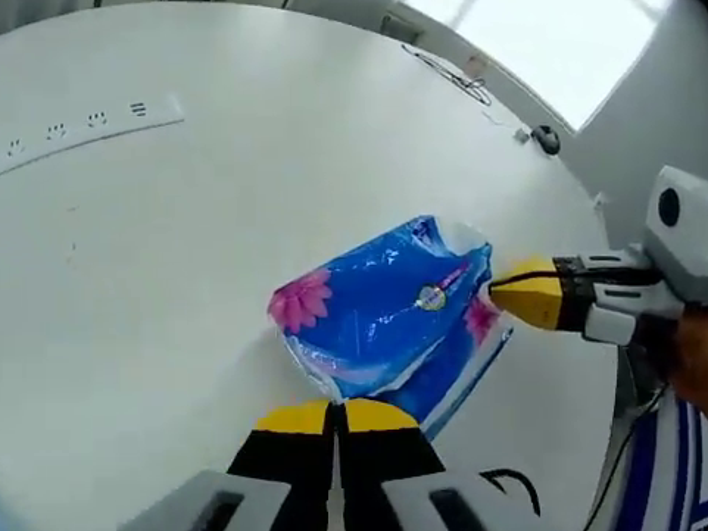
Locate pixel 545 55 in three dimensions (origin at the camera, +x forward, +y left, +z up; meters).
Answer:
(1.386, -1.282, 1.361)

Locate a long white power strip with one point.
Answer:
(49, 147)

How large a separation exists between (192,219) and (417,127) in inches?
15.01

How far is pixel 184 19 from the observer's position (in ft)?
1.257

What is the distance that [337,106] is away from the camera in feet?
1.188

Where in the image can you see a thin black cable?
(452, 72)

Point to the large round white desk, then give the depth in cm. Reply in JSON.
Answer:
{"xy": [152, 234], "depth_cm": 15.8}

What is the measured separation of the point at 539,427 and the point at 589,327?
0.136 m

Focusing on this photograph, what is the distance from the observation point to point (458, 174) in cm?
40.6

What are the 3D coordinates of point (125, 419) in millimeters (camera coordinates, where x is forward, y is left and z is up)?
(101, 104, -72)

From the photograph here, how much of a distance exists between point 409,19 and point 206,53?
228.8 centimetres

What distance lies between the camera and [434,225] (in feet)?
0.627

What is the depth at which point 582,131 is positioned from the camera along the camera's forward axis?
1.428 m

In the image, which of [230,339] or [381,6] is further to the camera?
[381,6]

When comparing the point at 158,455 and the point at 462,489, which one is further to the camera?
the point at 158,455

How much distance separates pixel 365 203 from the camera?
0.266 metres

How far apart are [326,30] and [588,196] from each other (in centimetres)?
130.3

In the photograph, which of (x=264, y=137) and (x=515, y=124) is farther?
(x=515, y=124)

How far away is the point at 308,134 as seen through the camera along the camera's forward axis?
292 mm

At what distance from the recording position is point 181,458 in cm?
10.5
